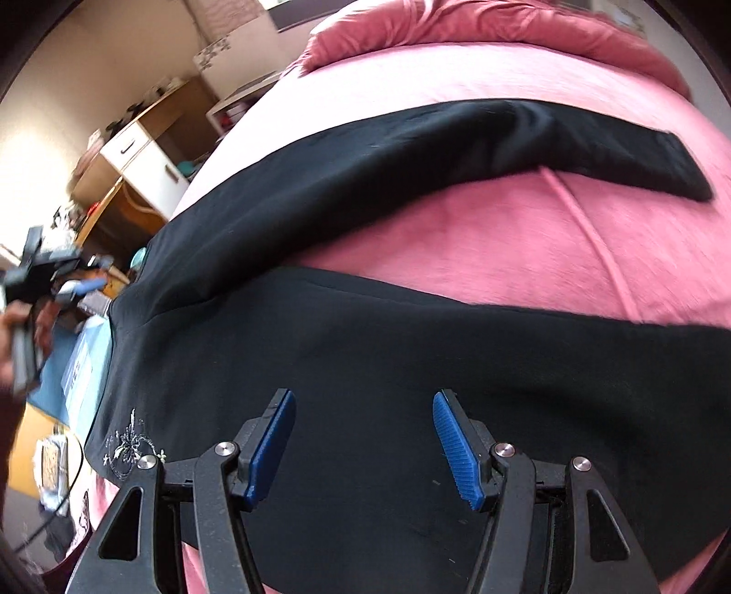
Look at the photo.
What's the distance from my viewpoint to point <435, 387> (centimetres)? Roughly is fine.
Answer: 15 cm
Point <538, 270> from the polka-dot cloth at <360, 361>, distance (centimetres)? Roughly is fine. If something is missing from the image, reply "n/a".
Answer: n/a
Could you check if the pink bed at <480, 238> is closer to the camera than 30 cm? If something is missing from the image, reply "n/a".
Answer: yes
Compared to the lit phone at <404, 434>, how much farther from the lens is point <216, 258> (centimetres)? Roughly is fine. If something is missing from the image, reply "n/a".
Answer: n/a
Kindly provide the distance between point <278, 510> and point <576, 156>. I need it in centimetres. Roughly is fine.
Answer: 37 cm
